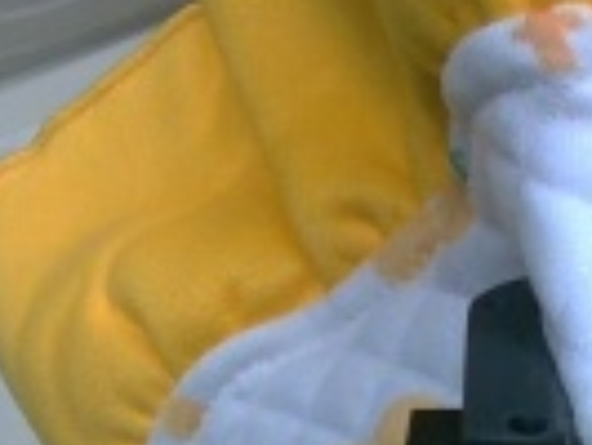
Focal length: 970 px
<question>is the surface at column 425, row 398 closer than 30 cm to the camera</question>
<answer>Yes.</answer>
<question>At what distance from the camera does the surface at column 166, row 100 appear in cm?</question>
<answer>18</answer>
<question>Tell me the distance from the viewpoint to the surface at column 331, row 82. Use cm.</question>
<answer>14</answer>
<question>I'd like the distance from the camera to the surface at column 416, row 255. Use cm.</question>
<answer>12</answer>
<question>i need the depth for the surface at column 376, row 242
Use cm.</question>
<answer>14</answer>
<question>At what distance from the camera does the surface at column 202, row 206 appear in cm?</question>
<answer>17</answer>
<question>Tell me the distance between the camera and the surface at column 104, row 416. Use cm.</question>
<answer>17</answer>
